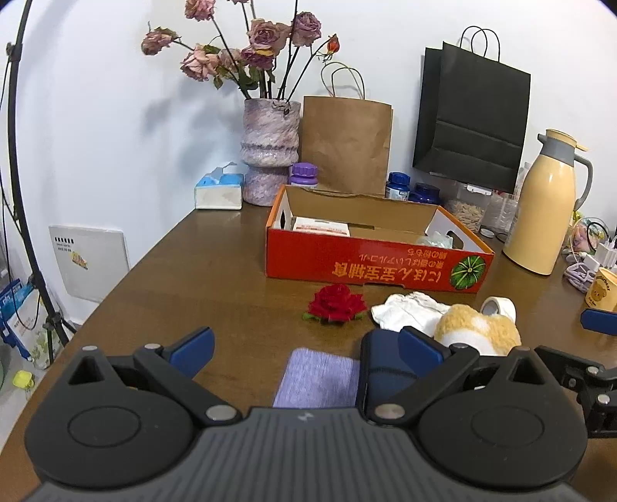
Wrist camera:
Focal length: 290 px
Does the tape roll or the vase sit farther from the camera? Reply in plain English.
The farther one is the vase.
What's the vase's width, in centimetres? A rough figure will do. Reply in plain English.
Just about 12cm.
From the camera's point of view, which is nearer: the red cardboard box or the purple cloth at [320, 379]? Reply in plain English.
The purple cloth is the nearer one.
